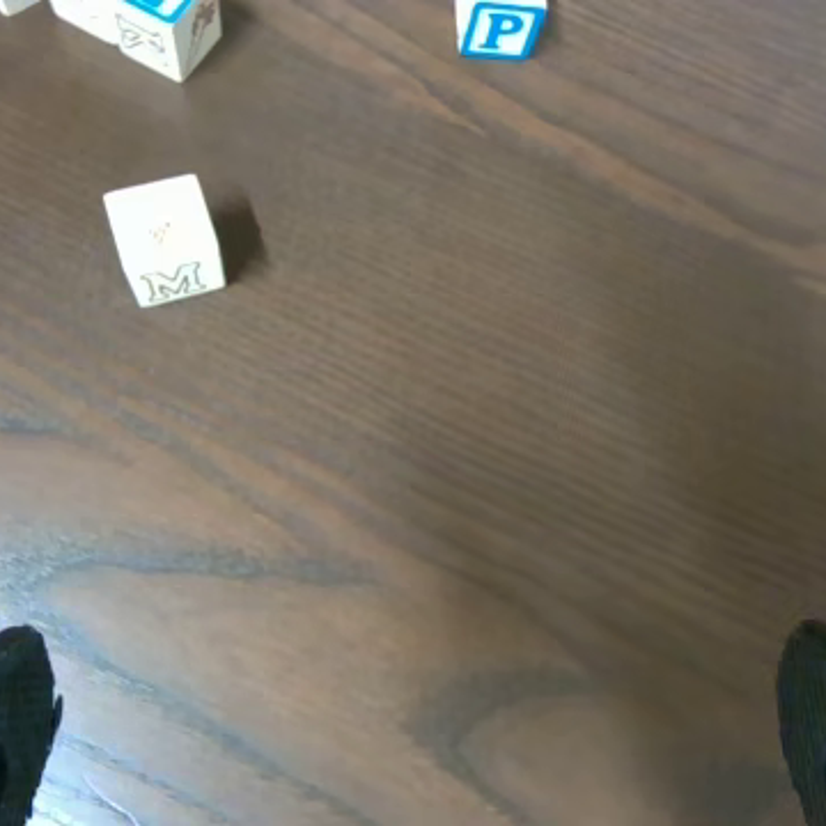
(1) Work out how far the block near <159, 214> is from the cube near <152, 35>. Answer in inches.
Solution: 3.2 inches
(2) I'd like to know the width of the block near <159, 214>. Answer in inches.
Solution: 1.2 inches
